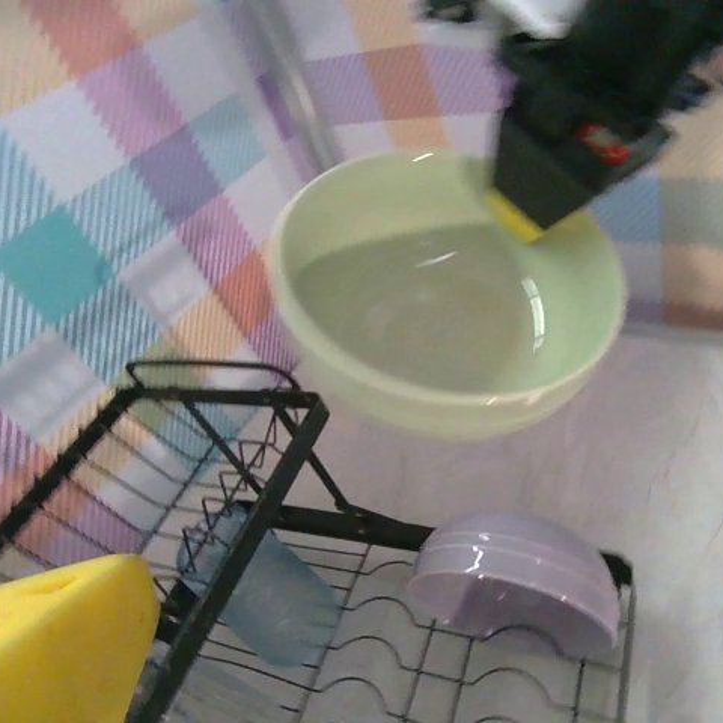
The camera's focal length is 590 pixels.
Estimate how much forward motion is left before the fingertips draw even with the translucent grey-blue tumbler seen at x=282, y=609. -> 275 mm
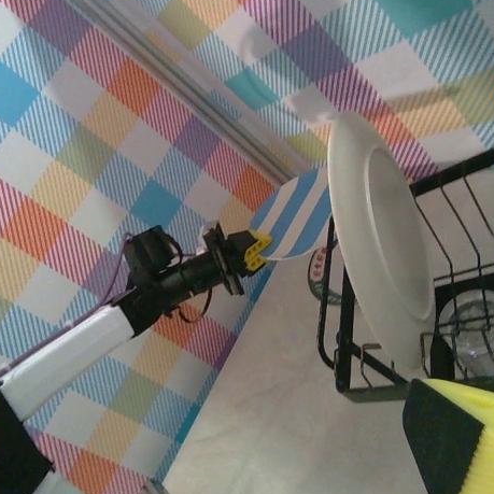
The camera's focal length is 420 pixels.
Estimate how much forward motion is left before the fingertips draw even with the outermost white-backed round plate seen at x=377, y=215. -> 191 mm
